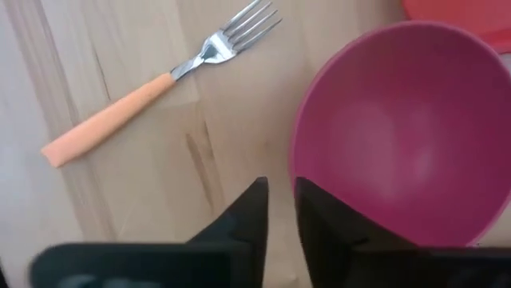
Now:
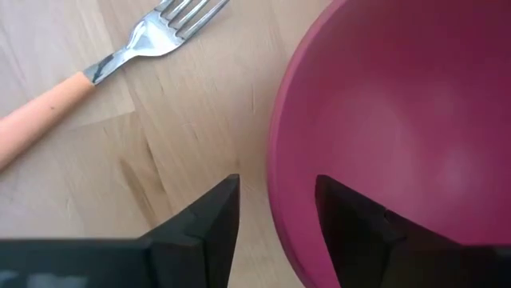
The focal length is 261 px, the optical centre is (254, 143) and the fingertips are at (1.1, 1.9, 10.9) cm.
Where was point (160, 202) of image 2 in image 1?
[210, 165]
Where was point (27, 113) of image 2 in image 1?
[134, 97]
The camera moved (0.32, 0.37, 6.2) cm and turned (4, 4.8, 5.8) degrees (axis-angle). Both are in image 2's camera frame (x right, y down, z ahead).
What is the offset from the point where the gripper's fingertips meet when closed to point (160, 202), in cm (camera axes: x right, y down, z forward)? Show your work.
Match in image 1: (210, 165)
Lens distortion: small
Corrected for the turn = (210, 165) rotated by (-4, -4.8, -5.8) degrees = (190, 190)
Shift in x = 190 - 160 = 30 px
Pixels from centre = 190 - 254 = -64 px
Depth = (focal length * move right - pixels from centre * move ahead) / shift = (261 * 0.32 - (-64) * 6.2) / 30 = (83.52 - (-396.8)) / 30 = 480.32 / 30 = 16.0 cm
Right of the camera = (x - centre x) * depth / focal length = (160 - 254) * 16.0 / 261 = -5.8 cm
Down from the camera = (y - centre y) * depth / focal length = (202 - 143) * 16.0 / 261 = 3.6 cm
Offset = (right, down, depth) - fingertips = (-5.8, 3.6, 16.0) - (1.1, 1.9, 10.9) = (-6.9, 1.7, 5.1) cm
Between the fingers? no
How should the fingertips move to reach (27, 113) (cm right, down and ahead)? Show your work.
Match in image 1: (134, 97)
Lens distortion: small
Corrected for the turn = (134, 97) rotated by (-4, -4.8, -5.8) degrees = (104, 128)
Shift in x = 104 - 27 = 77 px
Pixels from centre = 104 - 254 = -150 px
Depth = (focal length * move right - pixels from centre * move ahead) / shift = (261 * 0.32 - (-150) * 6.2) / 77 = (83.52 - (-930)) / 77 = 1013.52 / 77 = 13.2 cm
Right of the camera = (x - centre x) * depth / focal length = (27 - 254) * 13.2 / 261 = -11.5 cm
Down from the camera = (y - centre y) * depth / focal length = (113 - 143) * 13.2 / 261 = -1.5 cm
Offset = (right, down, depth) - fingertips = (-11.5, -1.5, 13.2) - (1.1, 1.9, 10.9) = (-12.6, -3.4, 2.3) cm
Between the fingers? no
